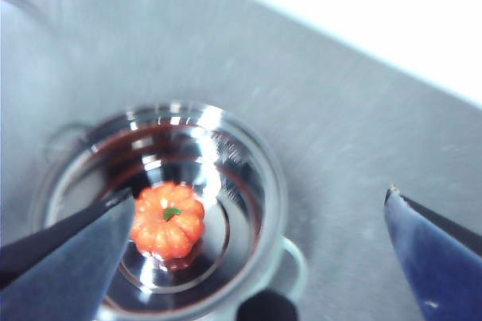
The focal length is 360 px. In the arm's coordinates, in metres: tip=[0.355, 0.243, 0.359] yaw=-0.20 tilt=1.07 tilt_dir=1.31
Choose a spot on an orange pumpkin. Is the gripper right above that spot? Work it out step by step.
Orange pumpkin: pixel (167, 220)
Where the gripper would land: below the image
Error right in the image ~ -0.063 m
Error up in the image ~ 0.093 m
Image right, in the arm's axes = (cos(yaw), sin(yaw)) = (cos(-0.20), sin(-0.20)) = (0.980, -0.199)
Image up, in the arm's axes = (-sin(yaw), cos(yaw)) = (0.199, 0.980)
Move = error right * image right + error up * image up = -0.063 * (0.980, -0.199) + 0.093 * (0.199, 0.980) = (-0.043, 0.104) m
Goal = tip + move = (0.355, 0.243) + (-0.043, 0.104) = (0.312, 0.347) m
Length of the move = sqrt((-0.043)**2 + 0.104**2) = 0.113 m
Lined up (within 0.02 m)? 0.113 >= 0.02, so no
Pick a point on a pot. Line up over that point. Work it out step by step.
Pot: pixel (267, 171)
Where the gripper would land: below the image
Error right in the image ~ 0.033 m
Error up in the image ~ 0.142 m
Image right, in the arm's axes = (cos(yaw), sin(yaw)) = (cos(-0.20), sin(-0.20)) = (0.980, -0.199)
Image up, in the arm's axes = (-sin(yaw), cos(yaw)) = (0.199, 0.980)
Move = error right * image right + error up * image up = 0.033 * (0.980, -0.199) + 0.142 * (0.199, 0.980) = (0.061, 0.133) m
Goal = tip + move = (0.355, 0.243) + (0.061, 0.133) = (0.416, 0.376) m
Length of the move = sqrt(0.061**2 + 0.133**2) = 0.146 m
Lined up before moving (within 0.02 m)? 0.146 >= 0.02, so no
